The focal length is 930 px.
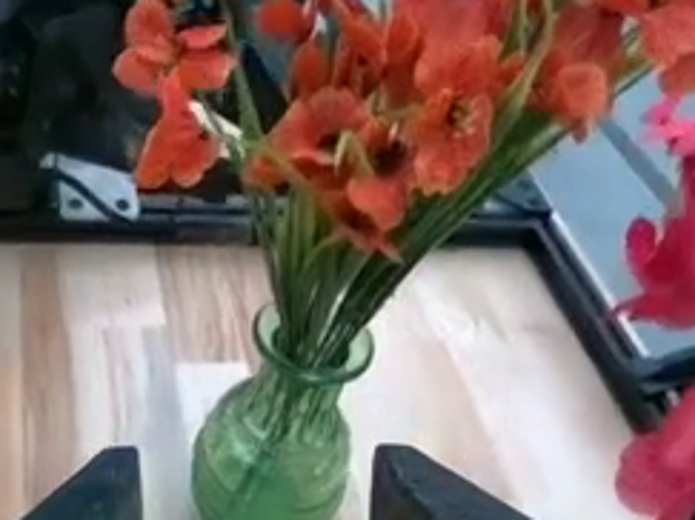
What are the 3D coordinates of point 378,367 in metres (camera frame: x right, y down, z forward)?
(0.017, 0.065, 0.568)

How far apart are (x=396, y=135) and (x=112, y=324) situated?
318mm

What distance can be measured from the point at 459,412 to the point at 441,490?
0.471 m

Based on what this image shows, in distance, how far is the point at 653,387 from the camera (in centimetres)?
58.6

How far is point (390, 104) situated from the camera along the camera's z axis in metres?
0.274

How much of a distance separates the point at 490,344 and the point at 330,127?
0.366 meters

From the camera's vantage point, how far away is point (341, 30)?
0.903ft

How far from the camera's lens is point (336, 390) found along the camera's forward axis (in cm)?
37.8

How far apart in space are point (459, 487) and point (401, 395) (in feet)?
1.519

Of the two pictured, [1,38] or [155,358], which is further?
[155,358]

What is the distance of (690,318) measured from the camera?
188mm

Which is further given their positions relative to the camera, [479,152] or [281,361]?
[281,361]

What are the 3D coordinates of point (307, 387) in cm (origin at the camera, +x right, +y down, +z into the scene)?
(-1.7, 5.1, 37.1)

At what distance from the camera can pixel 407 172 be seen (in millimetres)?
266

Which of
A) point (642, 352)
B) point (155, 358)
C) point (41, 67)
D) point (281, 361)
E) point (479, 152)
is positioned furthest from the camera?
point (642, 352)

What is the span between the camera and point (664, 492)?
181 millimetres

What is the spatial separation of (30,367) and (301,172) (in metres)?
0.293

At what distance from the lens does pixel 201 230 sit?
1.999ft

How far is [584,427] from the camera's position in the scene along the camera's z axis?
572mm

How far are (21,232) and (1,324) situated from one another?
7.5 cm

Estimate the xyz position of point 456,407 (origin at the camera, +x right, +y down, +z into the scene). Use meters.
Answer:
(0.061, 0.087, 0.557)

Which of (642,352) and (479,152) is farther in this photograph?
(642,352)

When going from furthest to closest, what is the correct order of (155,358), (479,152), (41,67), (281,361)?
(155,358) > (281,361) > (41,67) > (479,152)
